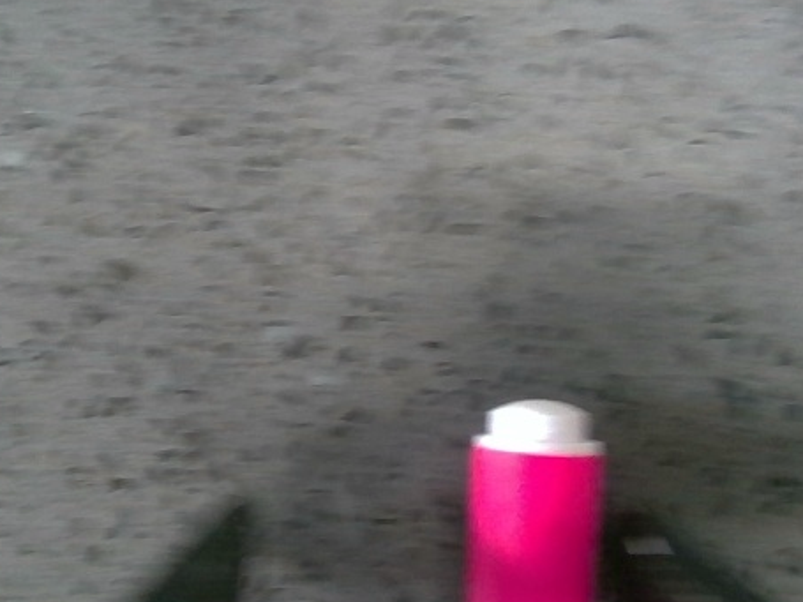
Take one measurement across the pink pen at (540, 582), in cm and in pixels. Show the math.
Real span ≈ 1.5 cm
Edges: (466, 579), (593, 585)
Apparent span = sqrt((593 - 466)^2 + (585 - 579)^2) = 127 px
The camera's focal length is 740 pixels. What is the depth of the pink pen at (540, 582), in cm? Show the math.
Depth = focal length * real span / apparent span = 740 * 1.5 / 127 = 8.7 cm
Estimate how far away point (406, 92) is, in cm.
9.8
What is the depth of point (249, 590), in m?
0.103
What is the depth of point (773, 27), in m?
0.093
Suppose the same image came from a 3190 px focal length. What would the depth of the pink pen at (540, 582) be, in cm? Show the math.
Depth = focal length * real span / apparent span = 3190 * 1.5 / 127 = 37.7 cm
